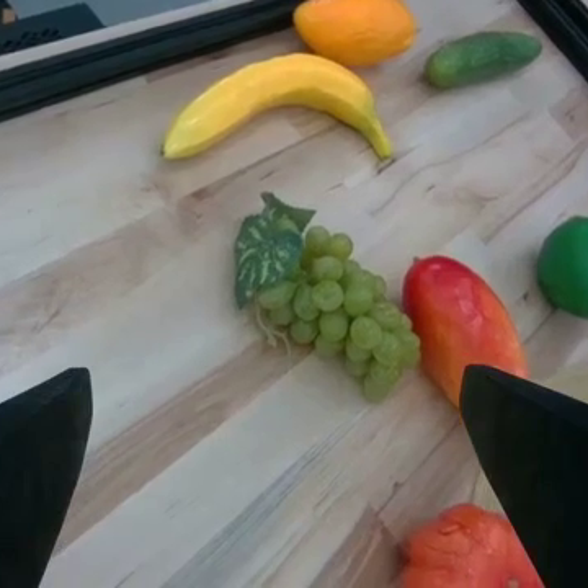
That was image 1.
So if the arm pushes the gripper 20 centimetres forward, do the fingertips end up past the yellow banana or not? No.
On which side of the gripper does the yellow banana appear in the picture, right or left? right
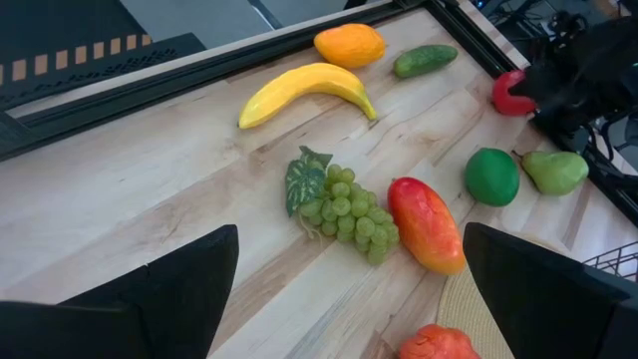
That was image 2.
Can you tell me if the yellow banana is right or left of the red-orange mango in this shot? left
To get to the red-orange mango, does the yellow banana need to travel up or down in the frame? down
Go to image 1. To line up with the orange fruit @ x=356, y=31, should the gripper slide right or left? right
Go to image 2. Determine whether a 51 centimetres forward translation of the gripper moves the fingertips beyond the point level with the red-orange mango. Yes.
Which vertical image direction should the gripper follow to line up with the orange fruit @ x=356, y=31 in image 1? up
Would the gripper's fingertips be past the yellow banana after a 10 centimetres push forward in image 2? No.
